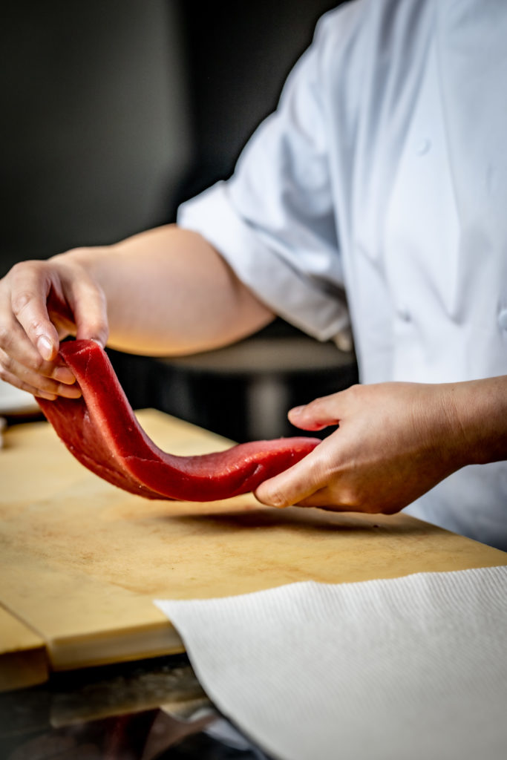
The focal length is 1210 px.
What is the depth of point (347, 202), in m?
1.222
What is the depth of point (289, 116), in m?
1.261
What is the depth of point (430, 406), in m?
0.914
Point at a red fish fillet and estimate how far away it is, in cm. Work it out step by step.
Pixel: (137, 454)
Endpoints: (37, 400), (260, 482)
Span in pixels = √((260 - 37)² + (482 - 400)²) = 238 px
Physical span ≈ 19.0 cm
Distance = focal length × physical span / span in pixels = 1210 × 19.0 / 238 = 96.6 cm
